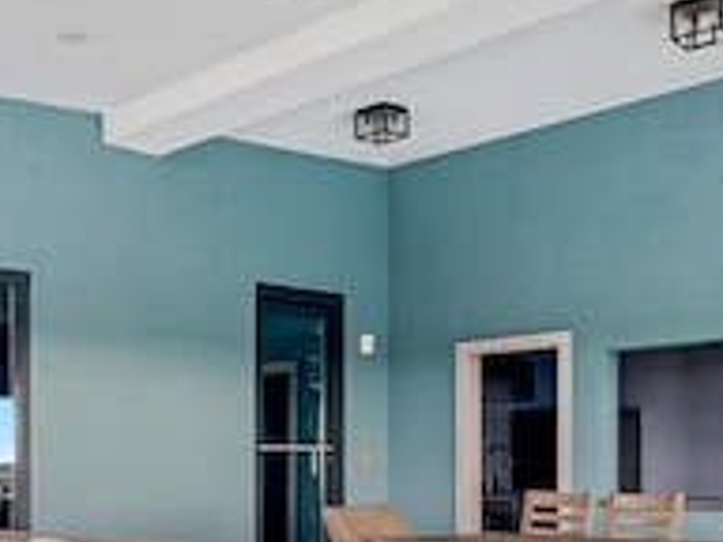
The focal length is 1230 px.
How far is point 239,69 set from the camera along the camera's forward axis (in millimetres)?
6692

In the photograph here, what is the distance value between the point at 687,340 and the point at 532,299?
1135mm

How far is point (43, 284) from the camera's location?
7313 millimetres

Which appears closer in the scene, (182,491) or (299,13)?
(299,13)

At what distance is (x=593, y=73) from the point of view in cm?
735

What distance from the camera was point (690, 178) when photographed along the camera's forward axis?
7.78 m

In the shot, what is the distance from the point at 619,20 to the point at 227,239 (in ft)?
9.99

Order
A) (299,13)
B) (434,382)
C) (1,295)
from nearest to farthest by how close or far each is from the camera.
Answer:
(299,13)
(1,295)
(434,382)

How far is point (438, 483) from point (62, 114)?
12.3 ft

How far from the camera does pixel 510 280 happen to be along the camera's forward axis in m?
8.67

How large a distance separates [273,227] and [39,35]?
2855 millimetres

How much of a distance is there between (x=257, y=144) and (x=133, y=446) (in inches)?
90.7

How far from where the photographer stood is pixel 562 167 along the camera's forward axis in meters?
8.43

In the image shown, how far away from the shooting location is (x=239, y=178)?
8483 mm

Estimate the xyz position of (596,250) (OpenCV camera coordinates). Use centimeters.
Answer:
(144, -11, 823)

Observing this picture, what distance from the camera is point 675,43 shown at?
20.9 ft

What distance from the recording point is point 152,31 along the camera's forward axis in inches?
244

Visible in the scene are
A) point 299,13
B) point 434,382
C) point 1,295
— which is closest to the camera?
point 299,13

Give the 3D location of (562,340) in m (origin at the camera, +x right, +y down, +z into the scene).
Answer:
(1.26, 0.47, 8.33)

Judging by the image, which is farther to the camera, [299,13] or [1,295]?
[1,295]

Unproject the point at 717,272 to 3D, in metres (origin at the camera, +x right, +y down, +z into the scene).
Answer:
(2.01, 0.04, 7.64)

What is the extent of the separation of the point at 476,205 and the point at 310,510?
2.47 meters
